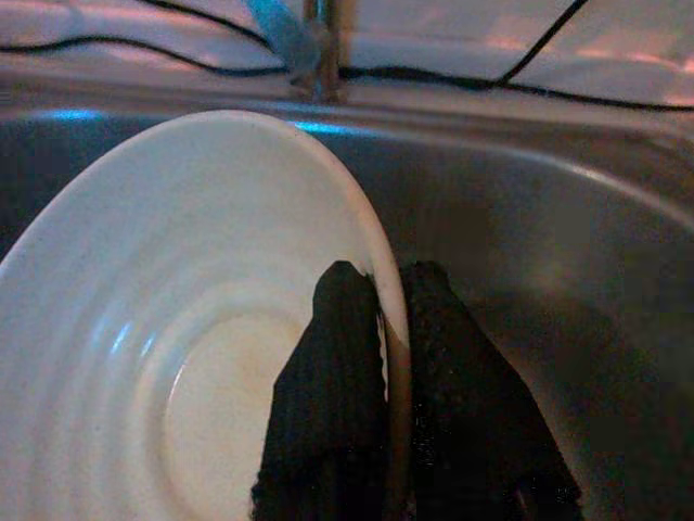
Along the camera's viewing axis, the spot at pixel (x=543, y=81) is 34.9 cm out.
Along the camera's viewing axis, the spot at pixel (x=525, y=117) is 32.3 cm out.
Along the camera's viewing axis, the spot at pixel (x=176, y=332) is 16.3 cm out.
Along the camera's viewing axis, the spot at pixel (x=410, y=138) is 30.4 cm out.
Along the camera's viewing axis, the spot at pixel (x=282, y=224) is 13.7 cm out.
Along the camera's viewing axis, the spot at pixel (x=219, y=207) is 15.2 cm out.
